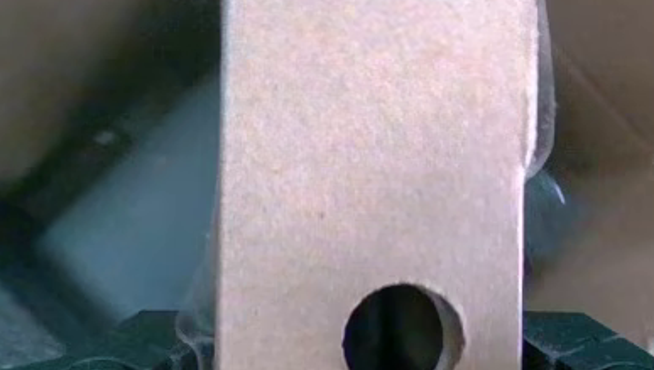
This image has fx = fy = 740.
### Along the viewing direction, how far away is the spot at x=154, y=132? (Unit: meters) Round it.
0.49 m

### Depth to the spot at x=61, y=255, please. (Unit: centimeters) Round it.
48 cm

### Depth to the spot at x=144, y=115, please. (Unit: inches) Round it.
19 in

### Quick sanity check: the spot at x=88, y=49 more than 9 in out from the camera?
yes

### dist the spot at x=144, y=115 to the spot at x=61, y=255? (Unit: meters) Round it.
0.11 m

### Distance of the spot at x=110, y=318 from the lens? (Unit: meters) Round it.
0.48 m

